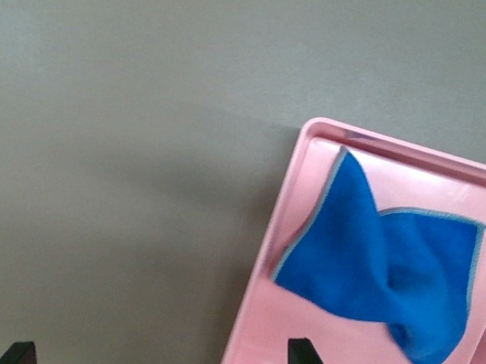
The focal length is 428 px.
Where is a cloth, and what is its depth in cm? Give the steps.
Location: (384, 260)
Endpoints: (313, 217), (468, 306)
Size in the image = sqrt((468 - 313)^2 + (306 - 217)^2) = 179 px
Actual size ≈ 17.0 cm
Distance from the camera = focal length * actual size / size in the image = 428 * 17.0 / 179 = 40.6 cm
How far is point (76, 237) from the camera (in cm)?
52.0
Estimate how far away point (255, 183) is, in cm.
46.2
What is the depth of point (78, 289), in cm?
52.7
